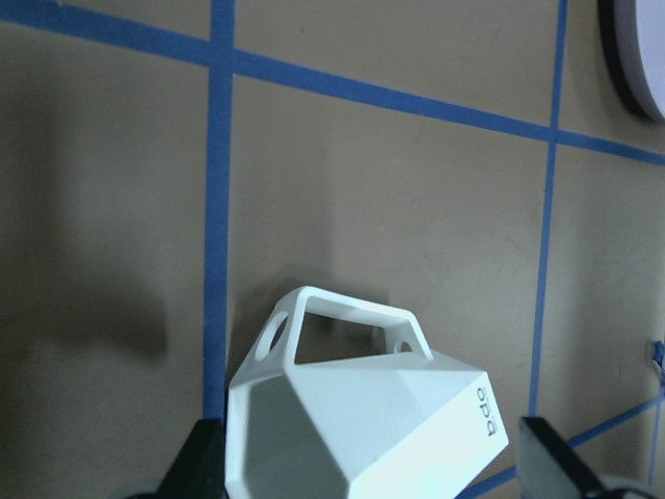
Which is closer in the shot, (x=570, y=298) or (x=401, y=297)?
(x=401, y=297)

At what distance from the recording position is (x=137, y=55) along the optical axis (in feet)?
0.549

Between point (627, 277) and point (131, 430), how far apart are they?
420mm

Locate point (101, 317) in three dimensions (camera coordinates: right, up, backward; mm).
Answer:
(-82, -24, -168)

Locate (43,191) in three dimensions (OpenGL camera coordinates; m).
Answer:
(-0.094, 0.018, -0.154)

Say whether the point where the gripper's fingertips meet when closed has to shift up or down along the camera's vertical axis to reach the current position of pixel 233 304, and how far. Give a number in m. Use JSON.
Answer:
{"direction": "up", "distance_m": 0.036}

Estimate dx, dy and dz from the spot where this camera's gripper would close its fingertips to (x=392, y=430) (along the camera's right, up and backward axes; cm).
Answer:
(0.7, -0.4, -0.4)

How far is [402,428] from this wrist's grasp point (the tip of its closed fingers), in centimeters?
1.3

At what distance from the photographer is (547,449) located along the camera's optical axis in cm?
12.6

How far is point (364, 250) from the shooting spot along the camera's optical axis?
0.234 meters

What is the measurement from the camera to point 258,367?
18.9 centimetres

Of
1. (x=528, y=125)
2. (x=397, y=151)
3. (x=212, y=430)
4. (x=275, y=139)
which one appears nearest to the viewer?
(x=212, y=430)

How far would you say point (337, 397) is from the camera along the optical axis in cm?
16.9

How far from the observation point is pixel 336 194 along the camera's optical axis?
0.221 meters

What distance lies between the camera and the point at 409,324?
227 millimetres

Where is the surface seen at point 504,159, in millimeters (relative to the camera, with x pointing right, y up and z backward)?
(104, 55, -298)

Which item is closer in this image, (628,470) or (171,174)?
(171,174)

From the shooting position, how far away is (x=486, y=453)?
7.54 inches

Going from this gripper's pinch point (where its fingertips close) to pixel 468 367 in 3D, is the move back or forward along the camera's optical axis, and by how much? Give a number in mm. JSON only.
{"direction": "forward", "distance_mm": 45}

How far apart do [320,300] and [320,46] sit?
0.111 meters

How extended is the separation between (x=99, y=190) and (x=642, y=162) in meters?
0.443

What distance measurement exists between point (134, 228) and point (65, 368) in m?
0.053

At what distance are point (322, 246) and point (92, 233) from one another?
94mm

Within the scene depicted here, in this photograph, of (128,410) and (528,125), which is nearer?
(128,410)

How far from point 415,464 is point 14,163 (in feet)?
0.533

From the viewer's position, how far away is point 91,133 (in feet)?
0.530

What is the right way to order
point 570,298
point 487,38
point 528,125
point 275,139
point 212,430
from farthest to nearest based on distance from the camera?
point 570,298 → point 528,125 → point 487,38 → point 275,139 → point 212,430
